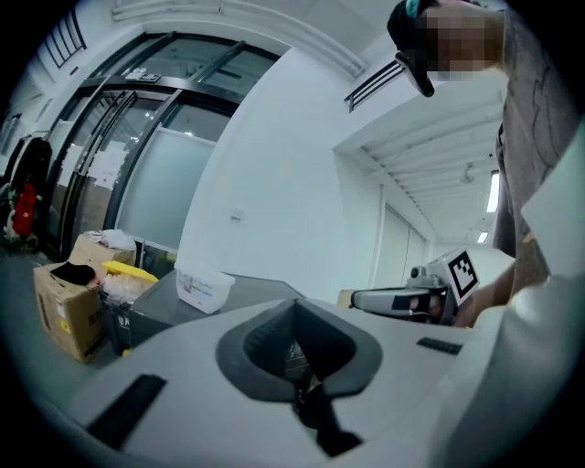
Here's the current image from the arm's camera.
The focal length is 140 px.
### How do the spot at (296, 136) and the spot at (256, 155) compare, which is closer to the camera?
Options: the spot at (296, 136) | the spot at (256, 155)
the spot at (256, 155)

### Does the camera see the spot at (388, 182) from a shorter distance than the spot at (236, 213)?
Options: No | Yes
No

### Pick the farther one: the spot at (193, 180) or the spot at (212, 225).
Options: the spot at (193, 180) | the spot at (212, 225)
the spot at (193, 180)

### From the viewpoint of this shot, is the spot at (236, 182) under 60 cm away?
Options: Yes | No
No

